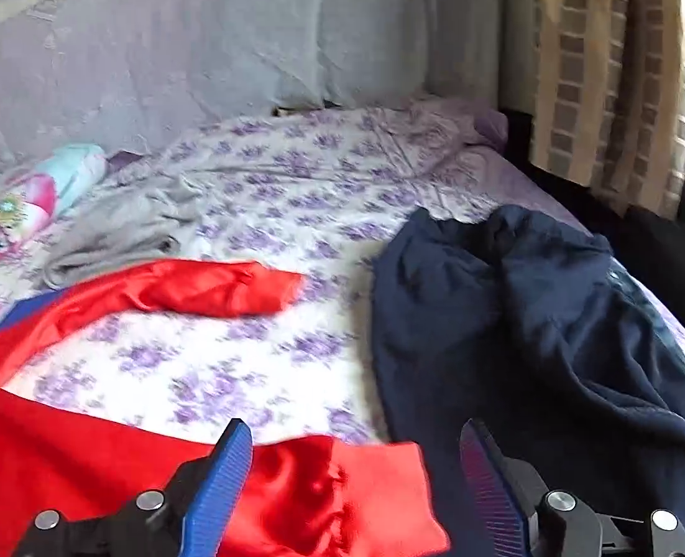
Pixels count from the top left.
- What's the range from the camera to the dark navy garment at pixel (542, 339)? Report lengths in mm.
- About 224 millimeters from the camera.
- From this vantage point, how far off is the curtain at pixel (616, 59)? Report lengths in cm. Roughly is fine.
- I'd say 40 centimeters.
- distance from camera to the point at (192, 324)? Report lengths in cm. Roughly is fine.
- About 36 centimeters from the camera.
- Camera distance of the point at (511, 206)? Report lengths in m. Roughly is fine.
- It's roughly 0.42 meters from the lens.
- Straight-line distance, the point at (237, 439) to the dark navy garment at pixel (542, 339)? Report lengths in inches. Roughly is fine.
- Around 8 inches, point to point.
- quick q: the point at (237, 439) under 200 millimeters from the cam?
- yes
